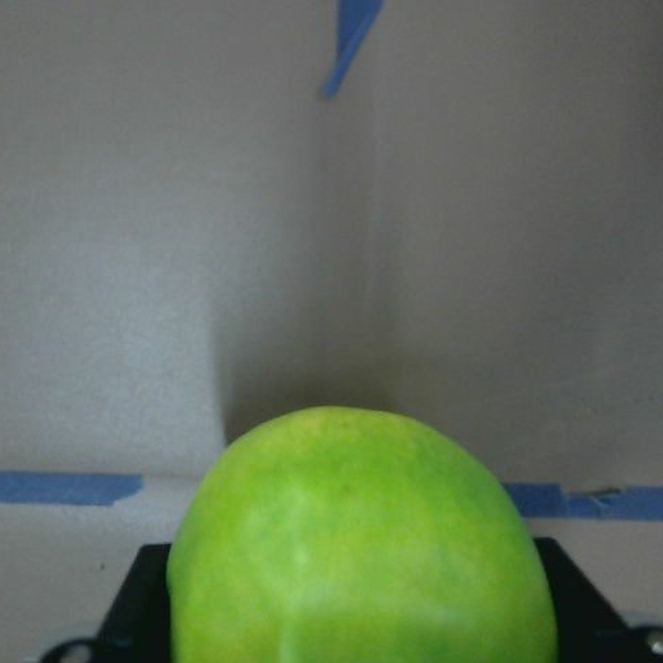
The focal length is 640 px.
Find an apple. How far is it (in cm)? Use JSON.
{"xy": [344, 537], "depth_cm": 11.9}
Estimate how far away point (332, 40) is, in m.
0.141
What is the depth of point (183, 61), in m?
0.144
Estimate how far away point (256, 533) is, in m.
0.123
